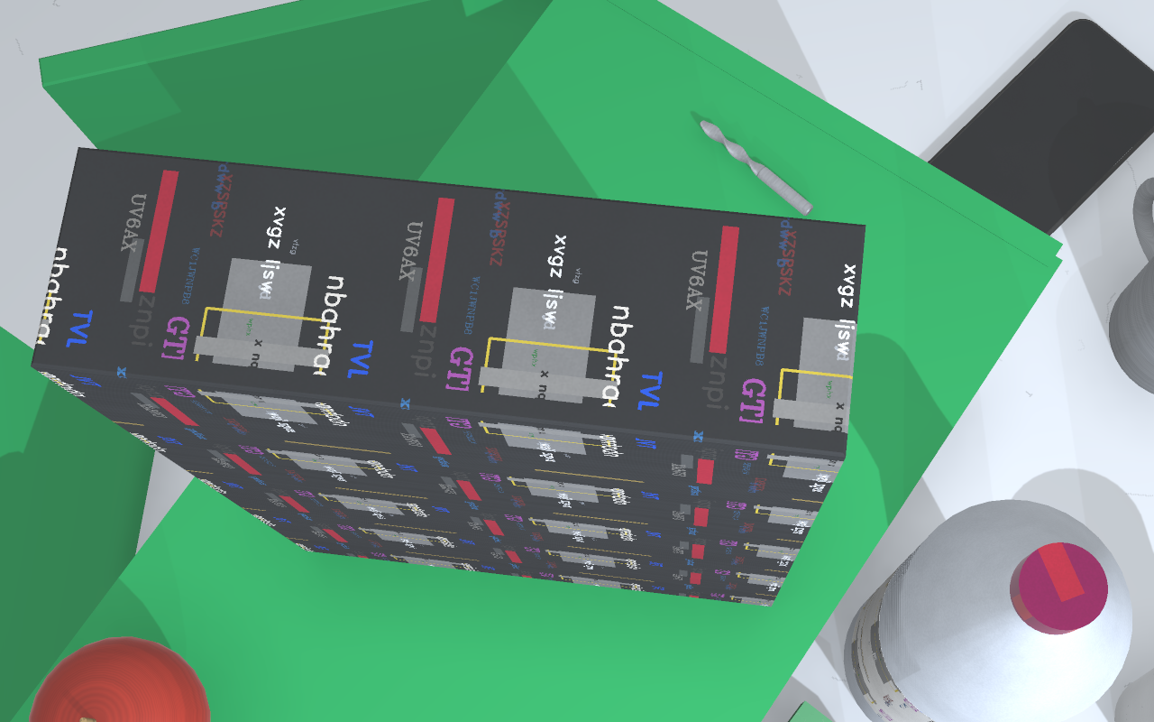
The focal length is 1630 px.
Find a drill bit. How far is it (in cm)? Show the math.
Pixel: (759, 170)
Opposite edges: (701, 121), (810, 212)
Size in the image = sqrt((810 - 701)^2 + (212 - 121)^2) = 142 px
True size: about 6.0 cm
Depth = focal length * true size / size in the image = 1630 * 6.0 / 142 = 68.9 cm
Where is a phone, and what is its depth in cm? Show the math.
Pixel: (1056, 127)
Opposite edges: (1008, 84), (1104, 180)
Size in the image = sqrt((1104 - 1008)^2 + (180 - 84)^2) = 136 px
True size: about 7.7 cm
Depth = focal length * true size / size in the image = 1630 * 7.7 / 136 = 92.3 cm
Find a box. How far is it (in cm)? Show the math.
Pixel: (467, 365)
Opposite edges: (37, 338), (849, 418)
Size in the image = sqrt((849 - 37)^2 + (418 - 338)^2) = 816 px
True size: about 18.6 cm
Depth = focal length * true size / size in the image = 1630 * 18.6 / 816 = 37.2 cm
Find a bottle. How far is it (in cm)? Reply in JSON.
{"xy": [993, 622], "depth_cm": 59.0}
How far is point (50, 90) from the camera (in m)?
0.723
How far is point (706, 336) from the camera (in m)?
0.368
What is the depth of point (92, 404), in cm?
41.2
